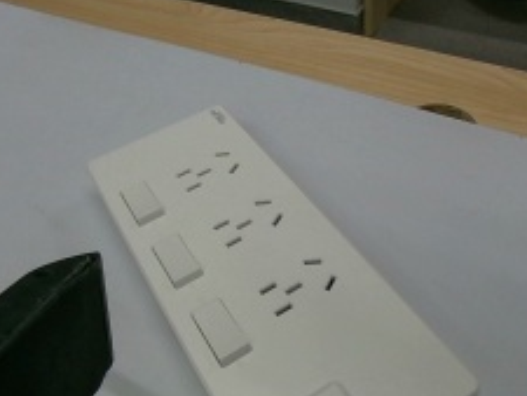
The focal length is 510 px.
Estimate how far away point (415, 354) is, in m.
0.193
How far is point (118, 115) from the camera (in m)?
0.342
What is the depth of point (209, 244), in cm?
23.4
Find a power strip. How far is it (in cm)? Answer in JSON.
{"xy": [336, 383], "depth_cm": 18.7}
